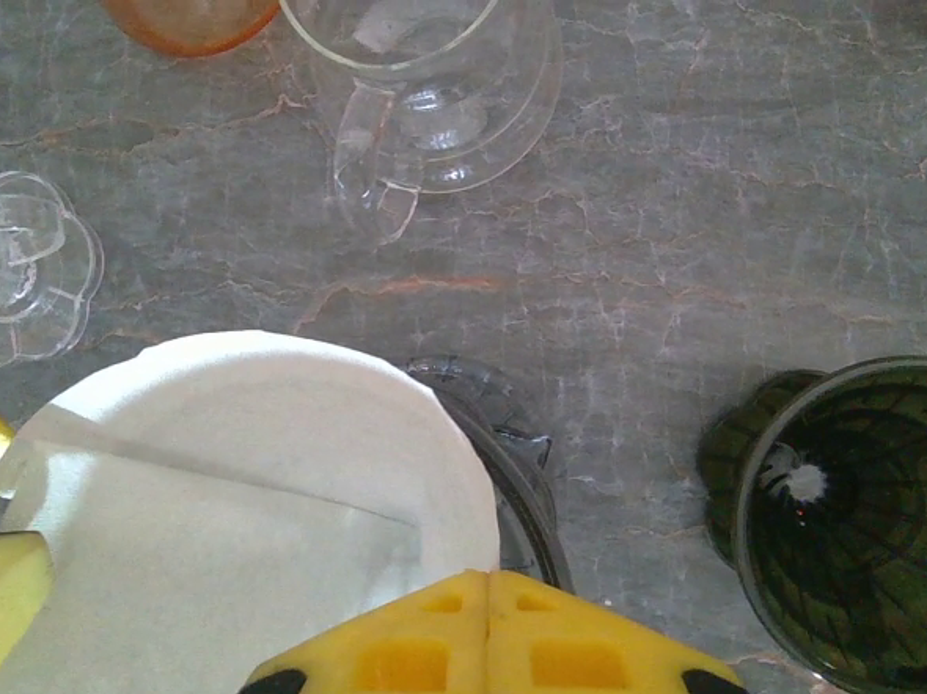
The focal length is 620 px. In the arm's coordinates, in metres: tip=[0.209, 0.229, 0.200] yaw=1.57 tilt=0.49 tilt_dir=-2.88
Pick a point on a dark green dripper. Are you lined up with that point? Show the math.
Dark green dripper: pixel (847, 478)
Where the gripper would land: (550, 458)
Gap right in the image ≈ 0.125 m
Gap up in the image ≈ -0.007 m
Image right, in the arm's axes = (cos(yaw), sin(yaw)) = (cos(1.57), sin(1.57)) = (0.001, 1.000)
Image up, in the arm's axes = (-sin(yaw), cos(yaw)) = (-1.000, 0.001)
Move = gap right × image right + gap up × image up = 0.125 × (0.001, 1.000) + (-0.007) × (-1.000, 0.001) = (0.007, 0.125) m
Target = tip + move = (0.209, 0.229) + (0.007, 0.125) = (0.216, 0.354) m
Distance to move = √(0.007² + 0.125²) = 0.125 m
Lined up (within 0.02 m)? 0.125 ≥ 0.02, so no
